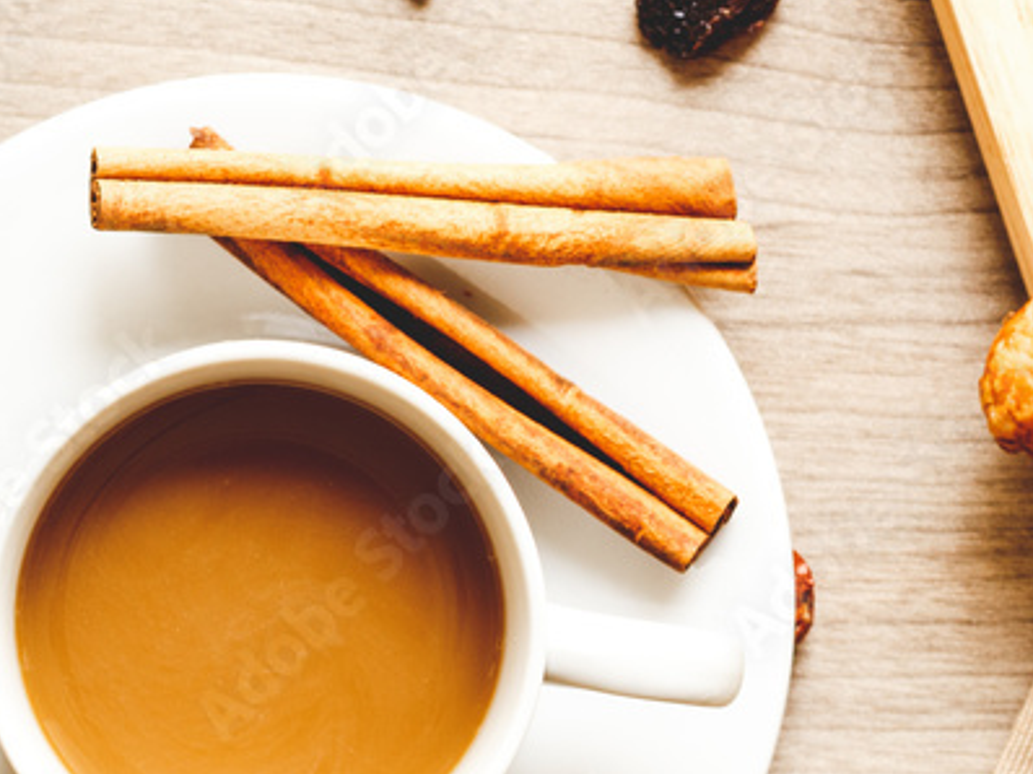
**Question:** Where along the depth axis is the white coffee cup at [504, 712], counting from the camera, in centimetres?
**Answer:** It's roughly 26.8 centimetres from the lens.

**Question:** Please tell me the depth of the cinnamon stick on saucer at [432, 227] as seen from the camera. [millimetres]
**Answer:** Estimated at 293 millimetres.

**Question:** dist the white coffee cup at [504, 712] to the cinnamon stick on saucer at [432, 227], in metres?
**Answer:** roughly 0.070 metres

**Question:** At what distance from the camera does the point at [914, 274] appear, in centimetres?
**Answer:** I'd estimate 32.3 centimetres.

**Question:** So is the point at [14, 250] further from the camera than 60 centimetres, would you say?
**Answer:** Nope

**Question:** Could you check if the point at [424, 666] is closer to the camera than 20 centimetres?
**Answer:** Nope

